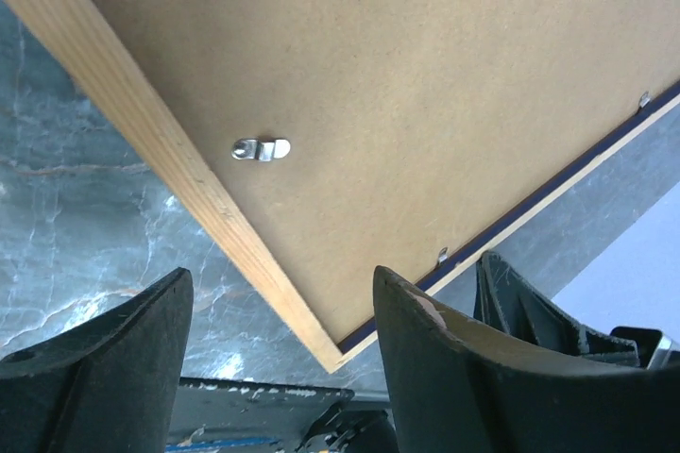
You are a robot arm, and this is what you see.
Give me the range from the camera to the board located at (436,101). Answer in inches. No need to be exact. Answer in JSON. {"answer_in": 8}
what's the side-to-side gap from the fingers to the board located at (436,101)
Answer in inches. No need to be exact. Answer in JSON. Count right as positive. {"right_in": 3}
